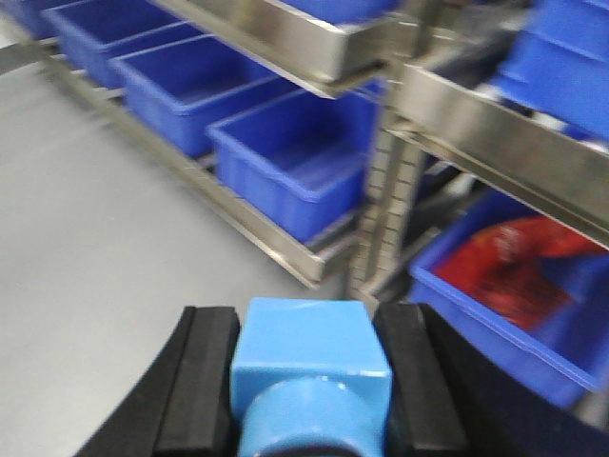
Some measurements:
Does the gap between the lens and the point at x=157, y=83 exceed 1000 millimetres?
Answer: yes
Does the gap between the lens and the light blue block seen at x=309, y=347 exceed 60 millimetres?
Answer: yes
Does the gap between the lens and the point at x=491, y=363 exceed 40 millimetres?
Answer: yes
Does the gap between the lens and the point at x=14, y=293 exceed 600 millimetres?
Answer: yes
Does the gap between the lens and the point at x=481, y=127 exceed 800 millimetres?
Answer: no
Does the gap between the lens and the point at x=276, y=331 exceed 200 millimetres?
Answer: no
